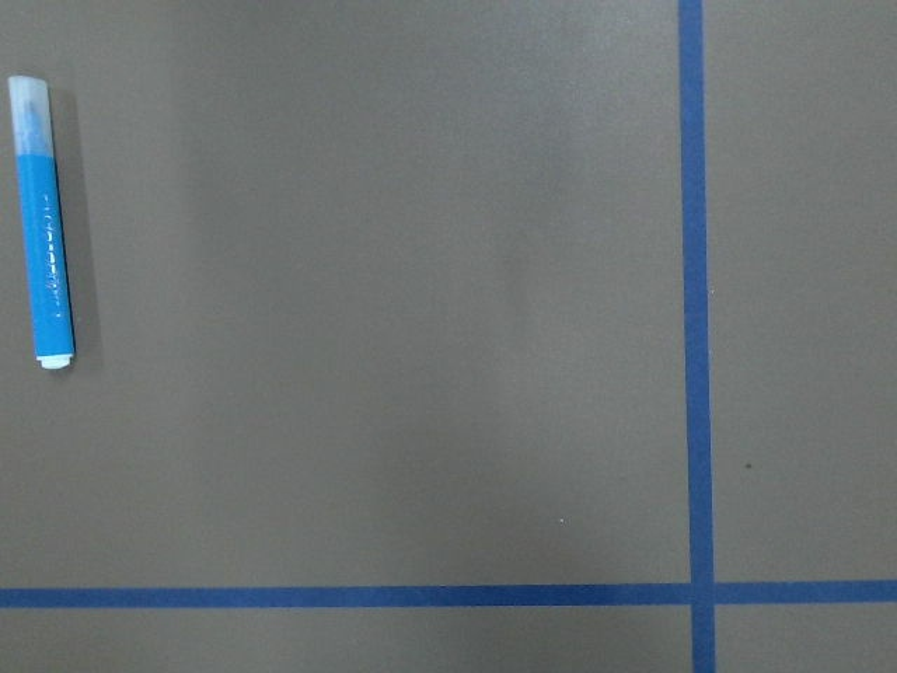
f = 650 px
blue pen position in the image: <42, 226>
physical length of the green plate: Can't see any green plate
